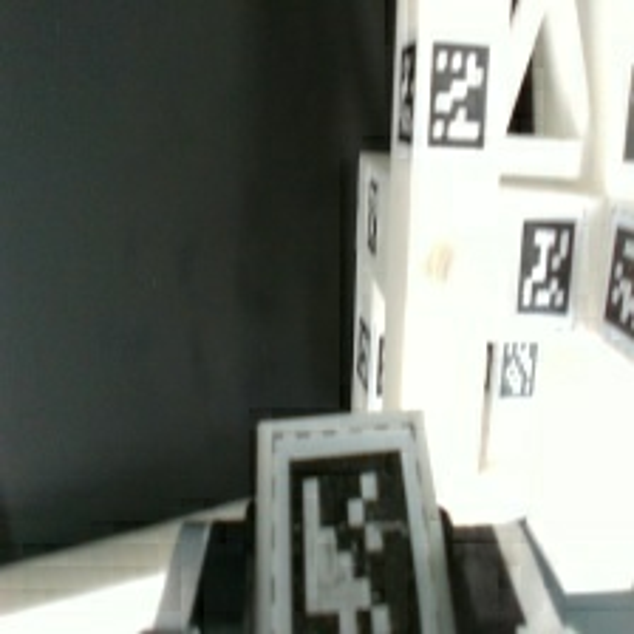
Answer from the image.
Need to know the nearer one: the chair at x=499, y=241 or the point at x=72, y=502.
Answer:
The chair at x=499, y=241
